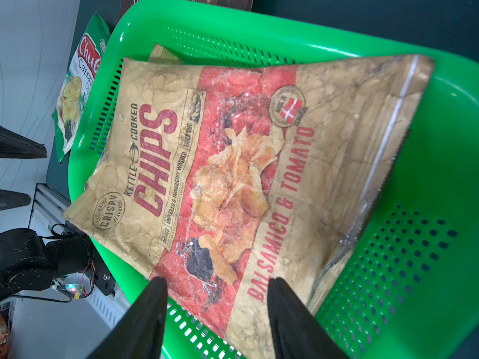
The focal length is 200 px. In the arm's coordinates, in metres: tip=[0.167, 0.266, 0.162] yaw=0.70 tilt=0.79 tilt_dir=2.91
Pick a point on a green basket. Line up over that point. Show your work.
Green basket: at (411, 296)
Going straight down, the gripper lands at: (262, 256)
Offset right in the picture: about 0.085 m
Offset up in the picture: about -0.010 m
Picture right, in the arm's axes = (cos(yaw), sin(yaw)) = (cos(0.70), sin(0.70)) = (0.765, 0.644)
Picture up, in the arm's axes = (-sin(yaw), cos(yaw)) = (-0.644, 0.765)
Move = offset right * picture right + offset up * picture up = 0.085 * (0.765, 0.644) + (-0.010) * (-0.644, 0.765) = (0.071, 0.047) m
Target = tip + move = (0.167, 0.266) + (0.071, 0.047) = (0.238, 0.313) m
Distance to move = sqrt(0.071^2 + 0.047^2) = 0.085 m
Already lined up (within 0.02 m)? 0.085 >= 0.02, so no
